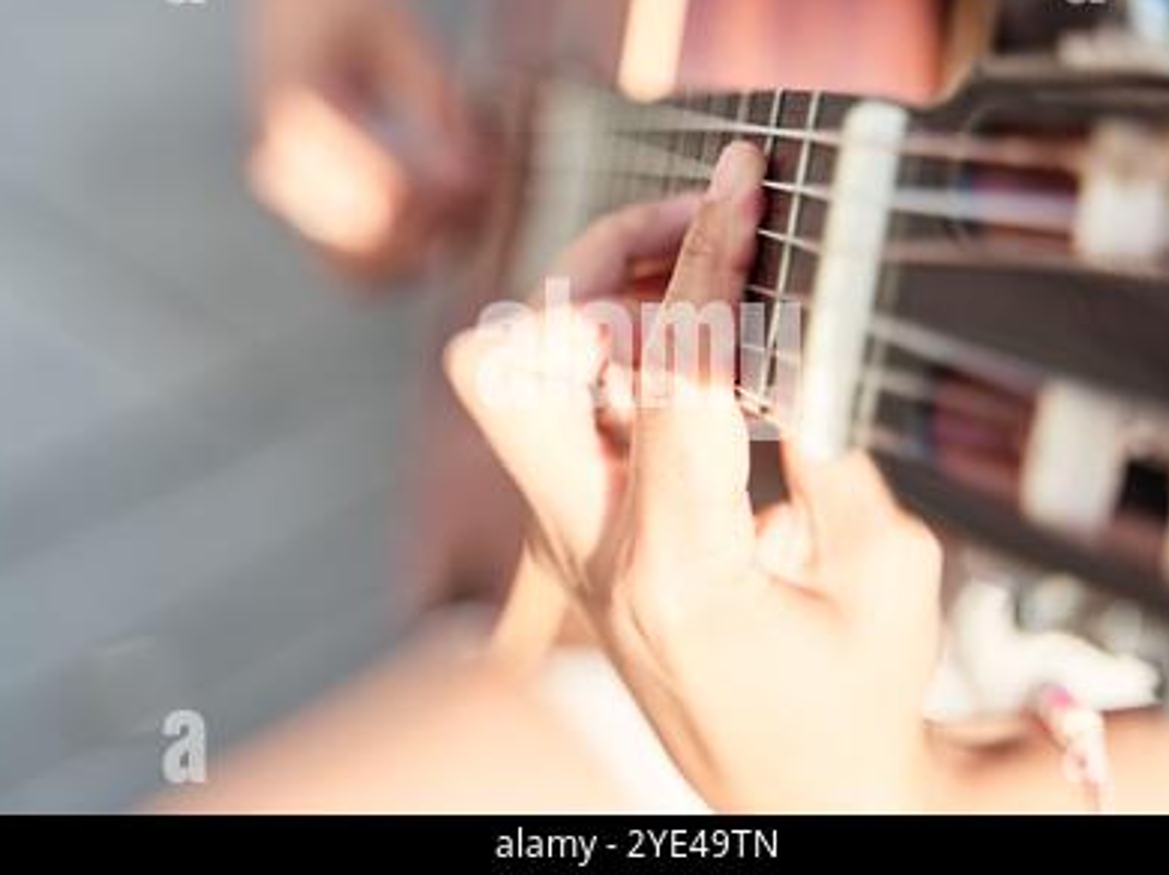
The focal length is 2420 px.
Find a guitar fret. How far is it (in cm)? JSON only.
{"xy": [789, 244], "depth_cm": 40.3}
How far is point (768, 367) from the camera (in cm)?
41.2
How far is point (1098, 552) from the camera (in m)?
0.360
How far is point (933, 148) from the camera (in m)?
0.382
